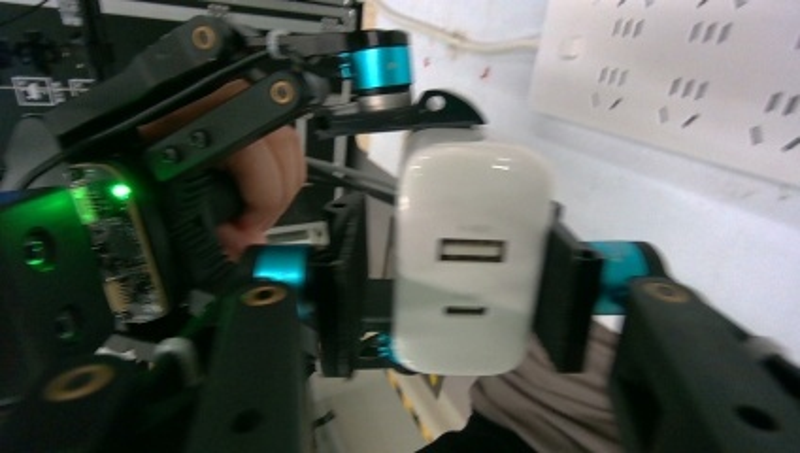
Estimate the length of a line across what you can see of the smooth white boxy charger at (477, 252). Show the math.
Real size ~ 3.3 cm
Endpoints: (395, 249), (542, 255)
Size in pixels = sqrt((542 - 395)**2 + (255 - 249)**2) = 147 px
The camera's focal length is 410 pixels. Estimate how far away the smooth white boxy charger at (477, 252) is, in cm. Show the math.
Distance from the camera = focal length * real size / size in pixels = 410 * 3.3 / 147 = 9.2 cm
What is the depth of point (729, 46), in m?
0.184
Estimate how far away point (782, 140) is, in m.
0.173
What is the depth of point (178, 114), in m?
0.119
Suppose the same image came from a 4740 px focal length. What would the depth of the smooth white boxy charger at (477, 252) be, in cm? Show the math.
Distance from the camera = focal length * real size / size in pixels = 4740 * 3.3 / 147 = 106.4 cm
